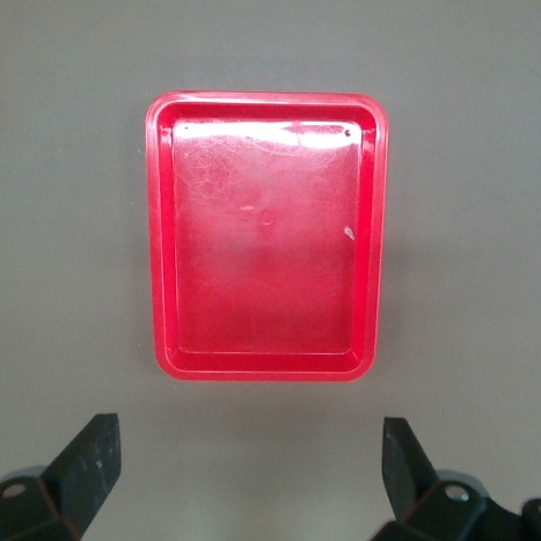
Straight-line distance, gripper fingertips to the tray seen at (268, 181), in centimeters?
39.3 cm.
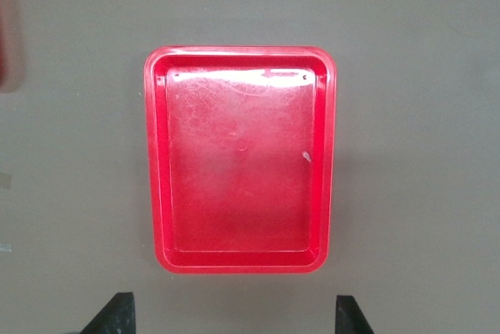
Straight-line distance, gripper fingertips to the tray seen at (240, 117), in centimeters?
37.5 cm.
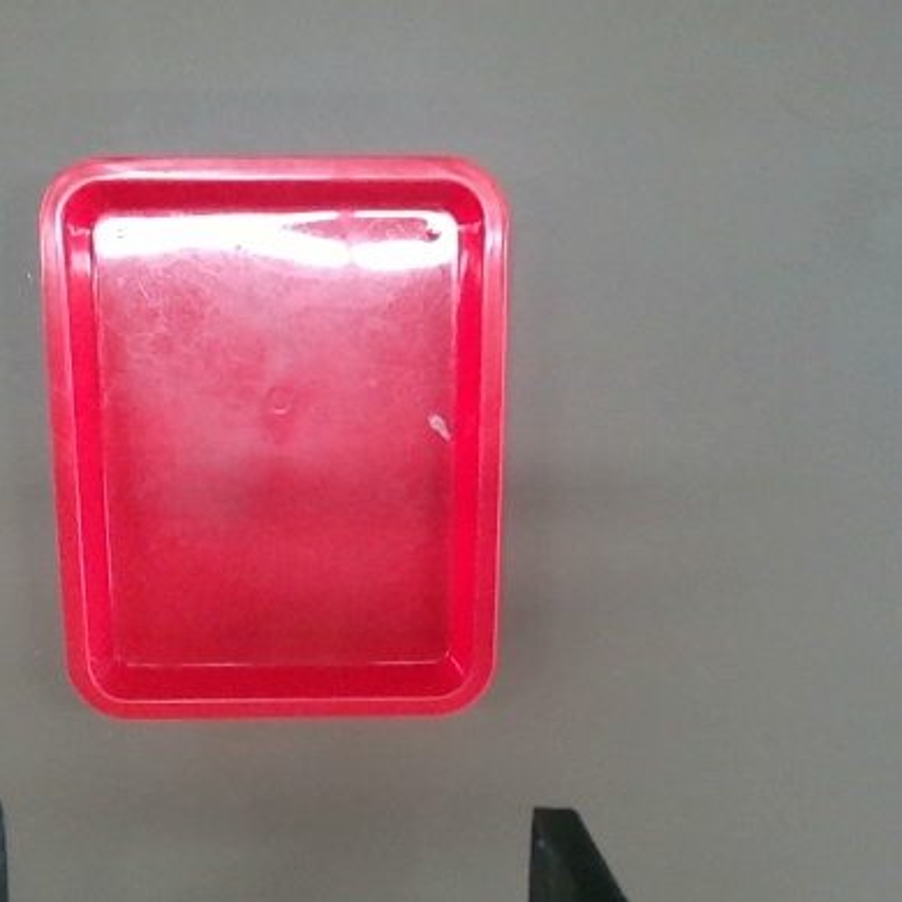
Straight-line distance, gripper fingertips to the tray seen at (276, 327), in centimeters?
41.2 cm.
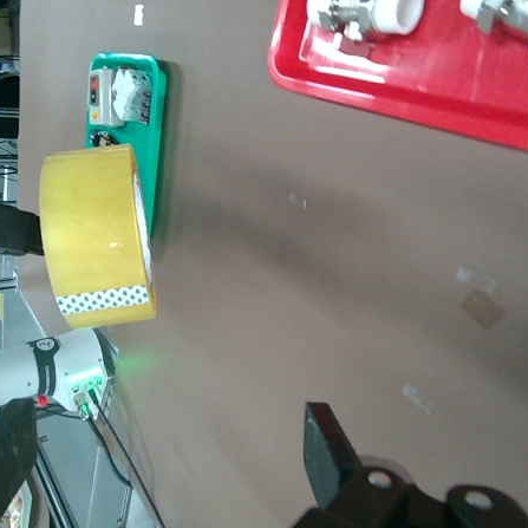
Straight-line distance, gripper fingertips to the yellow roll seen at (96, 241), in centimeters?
15.8 cm.
